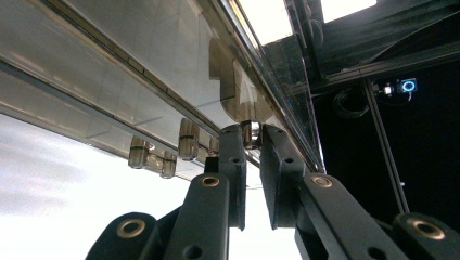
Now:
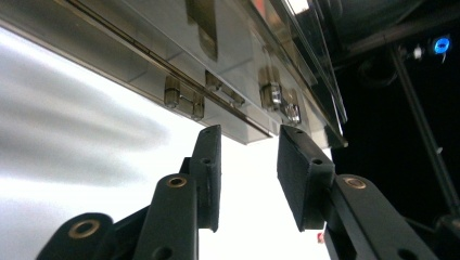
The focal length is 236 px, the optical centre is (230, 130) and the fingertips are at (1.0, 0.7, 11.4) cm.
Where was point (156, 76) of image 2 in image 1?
[121, 136]
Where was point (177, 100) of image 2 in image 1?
[144, 160]
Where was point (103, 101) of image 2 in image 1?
[61, 157]
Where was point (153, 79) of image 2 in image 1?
[117, 138]
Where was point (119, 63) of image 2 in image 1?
[77, 122]
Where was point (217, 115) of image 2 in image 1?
[190, 169]
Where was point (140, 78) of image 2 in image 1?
[101, 136]
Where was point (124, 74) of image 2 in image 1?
[82, 131]
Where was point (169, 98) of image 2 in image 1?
[135, 158]
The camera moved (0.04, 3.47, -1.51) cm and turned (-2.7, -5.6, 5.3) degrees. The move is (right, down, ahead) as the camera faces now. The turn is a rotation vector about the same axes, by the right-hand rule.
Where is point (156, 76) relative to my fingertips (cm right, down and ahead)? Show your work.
Match in image 1: (121, 136)
Lens distortion: small
Without the rotation = (121, 136) rotated by (2.7, 5.6, -5.3) degrees = (148, 133)
Parallax in y = 133 - 76 = 57 px
Pixels from centre = 133 - 130 = 3 px
Depth = (focal length · move down - pixels from centre · move ahead) / parallax = (236 · 3.47 - 3 · (-1.51)) / 57 = (818.92 - (-4.53)) / 57 = 823.45 / 57 = 14.4 cm
Right of the camera = (x - centre x) · depth / focal length = (156 - 230) · 14.4 / 236 = -4.5 cm
Down from the camera = (y - centre y) · depth / focal length = (76 - 130) · 14.4 / 236 = -3.3 cm
Offset = (right, down, depth) - fingertips = (-4.5, -3.3, 14.4) - (1.0, 0.7, 11.4) = (-5.5, -4.0, 3.0) cm
Between the fingers? no
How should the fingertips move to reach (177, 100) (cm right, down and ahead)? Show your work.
Match in image 1: (144, 160)
Lens distortion: small
Without the rotation = (144, 160) rotated by (2.7, 5.6, -5.3) degrees = (172, 155)
Parallax in y = 155 - 100 = 55 px
Pixels from centre = 155 - 130 = 25 px
Depth = (focal length · move down - pixels from centre · move ahead) / parallax = (236 · 3.47 - 25 · (-1.51)) / 55 = (818.92 - (-37.75)) / 55 = 856.67 / 55 = 15.6 cm
Right of the camera = (x - centre x) · depth / focal length = (177 - 230) · 15.6 / 236 = -3.5 cm
Down from the camera = (y - centre y) · depth / focal length = (100 - 130) · 15.6 / 236 = -2.0 cm
Offset = (right, down, depth) - fingertips = (-3.5, -2.0, 15.6) - (1.0, 0.7, 11.4) = (-4.5, -2.7, 4.2) cm
Between the fingers? no
